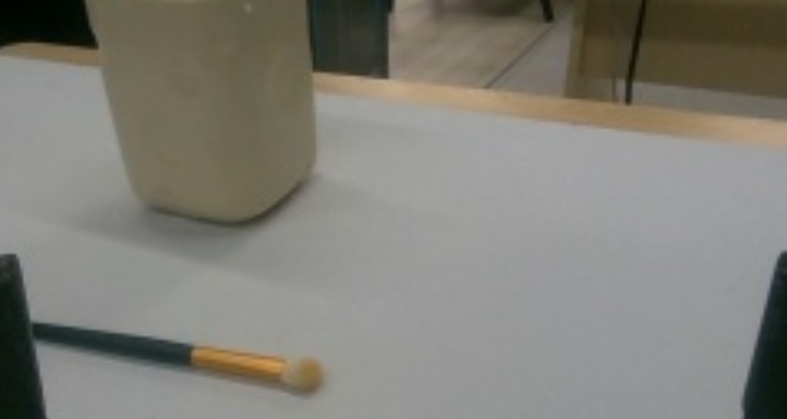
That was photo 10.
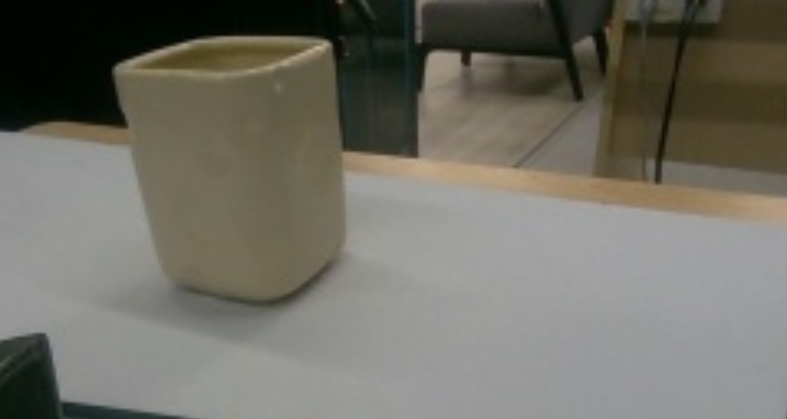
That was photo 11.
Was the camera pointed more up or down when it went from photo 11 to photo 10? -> down
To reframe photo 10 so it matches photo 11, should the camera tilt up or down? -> up
